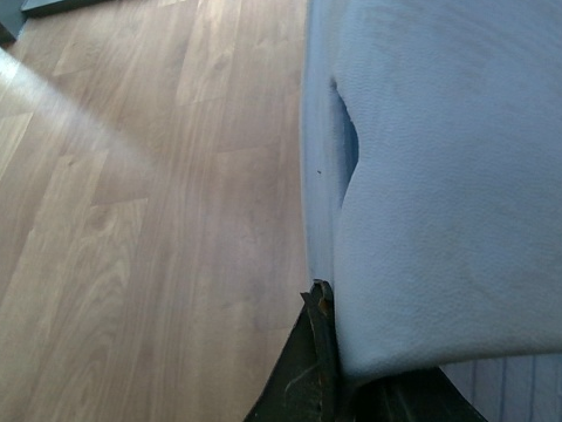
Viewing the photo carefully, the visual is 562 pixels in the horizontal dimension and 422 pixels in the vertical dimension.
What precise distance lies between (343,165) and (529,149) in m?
0.032

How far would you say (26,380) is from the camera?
2.052 feet

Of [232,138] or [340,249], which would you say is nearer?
[340,249]

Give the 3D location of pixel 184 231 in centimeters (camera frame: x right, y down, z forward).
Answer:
(-13.6, 2.9, 66.4)

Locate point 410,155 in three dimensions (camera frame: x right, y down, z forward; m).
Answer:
(0.021, -0.009, 0.073)

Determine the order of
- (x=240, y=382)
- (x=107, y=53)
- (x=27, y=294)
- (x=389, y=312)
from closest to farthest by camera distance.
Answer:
(x=389, y=312)
(x=240, y=382)
(x=27, y=294)
(x=107, y=53)

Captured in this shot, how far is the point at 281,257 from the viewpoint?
0.593 meters

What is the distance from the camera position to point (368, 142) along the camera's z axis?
0.079 metres

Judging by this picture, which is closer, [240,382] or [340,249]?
[340,249]

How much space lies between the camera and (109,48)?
987mm

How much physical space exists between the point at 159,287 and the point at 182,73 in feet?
1.399

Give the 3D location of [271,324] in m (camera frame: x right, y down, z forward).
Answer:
(-0.011, 0.132, 0.550)

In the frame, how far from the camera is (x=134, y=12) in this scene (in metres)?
1.044

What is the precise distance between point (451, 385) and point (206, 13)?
0.997 meters

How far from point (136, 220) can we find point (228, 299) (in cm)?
21.4

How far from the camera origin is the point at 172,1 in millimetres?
1020

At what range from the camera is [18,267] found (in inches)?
28.86

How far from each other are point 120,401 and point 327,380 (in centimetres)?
57.1

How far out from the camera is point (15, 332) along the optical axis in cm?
67.0

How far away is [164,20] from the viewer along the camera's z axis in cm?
98.5

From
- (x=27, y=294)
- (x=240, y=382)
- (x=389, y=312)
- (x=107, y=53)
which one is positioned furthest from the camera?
(x=107, y=53)

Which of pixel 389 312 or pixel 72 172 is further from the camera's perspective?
pixel 72 172

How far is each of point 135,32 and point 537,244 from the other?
3.498ft
